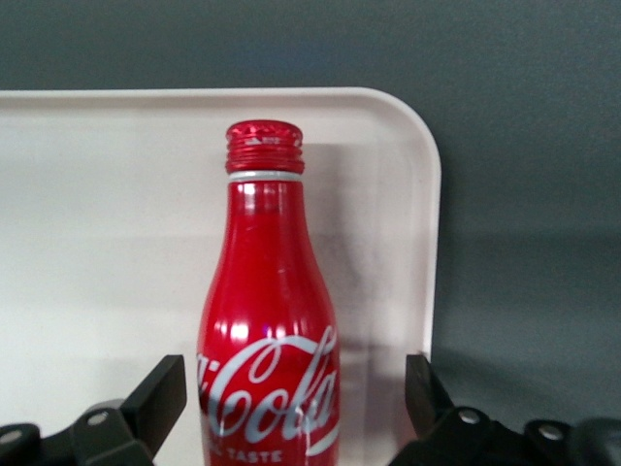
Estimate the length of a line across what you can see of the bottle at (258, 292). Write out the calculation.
Actual size ≈ 4.3 cm
Edges: (209, 292), (327, 292)
Size in pixels = 327 − 209 = 118 px
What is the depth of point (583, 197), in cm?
16.0
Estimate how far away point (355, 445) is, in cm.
17.3
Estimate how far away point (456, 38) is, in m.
0.165
